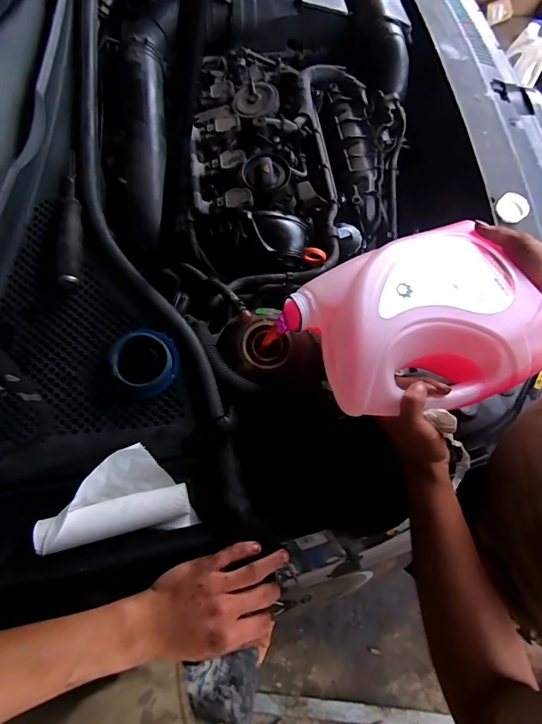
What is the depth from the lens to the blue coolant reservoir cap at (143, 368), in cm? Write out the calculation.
Opposite edges: (107, 363), (179, 363)
Real size across the line of sight ≈ 8.5 cm
Apparent size = 179 - 107 = 72 px
Focal length ≈ 350 px
Depth = focal length × real size / apparent size = 350 × 8.5 / 72 = 41.3 cm
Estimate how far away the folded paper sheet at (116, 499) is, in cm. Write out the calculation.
Opposite edges: (33, 531), (189, 499)
Real size across the line of sight ≈ 18.4 cm
Apparent size = √((189 - 33)² + (531 - 499)²) = 159 px
Depth = focal length × real size / apparent size = 350 × 18.4 / 159 = 40.5 cm
